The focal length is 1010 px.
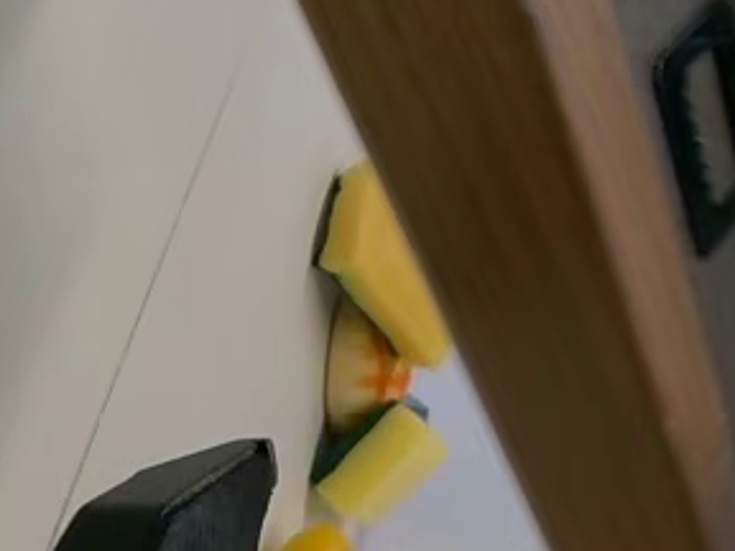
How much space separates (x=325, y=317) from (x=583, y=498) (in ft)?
1.415

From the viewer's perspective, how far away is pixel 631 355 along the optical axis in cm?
8.3

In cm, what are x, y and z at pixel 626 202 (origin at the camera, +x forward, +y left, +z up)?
(8.1, -2.1, 0.6)

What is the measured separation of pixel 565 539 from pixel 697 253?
32 millimetres

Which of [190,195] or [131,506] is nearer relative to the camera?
[131,506]

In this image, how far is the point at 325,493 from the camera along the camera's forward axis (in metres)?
0.513

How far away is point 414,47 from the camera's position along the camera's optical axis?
7.9 cm

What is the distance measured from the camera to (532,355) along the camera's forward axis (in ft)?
0.293

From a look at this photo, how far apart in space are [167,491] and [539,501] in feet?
0.126

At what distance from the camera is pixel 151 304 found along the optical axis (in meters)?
0.317

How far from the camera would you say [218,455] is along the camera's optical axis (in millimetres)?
98

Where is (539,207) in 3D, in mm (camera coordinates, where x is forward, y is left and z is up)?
(81, -14, 5)

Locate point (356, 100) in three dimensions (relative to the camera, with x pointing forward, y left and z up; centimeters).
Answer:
(8.5, 0.1, 1.4)

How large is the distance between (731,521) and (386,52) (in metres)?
0.056

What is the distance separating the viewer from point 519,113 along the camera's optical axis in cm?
7.7

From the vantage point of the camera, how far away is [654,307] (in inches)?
3.32

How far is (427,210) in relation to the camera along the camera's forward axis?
8.7 cm

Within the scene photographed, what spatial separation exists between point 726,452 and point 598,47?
43mm

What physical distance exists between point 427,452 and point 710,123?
0.437 m
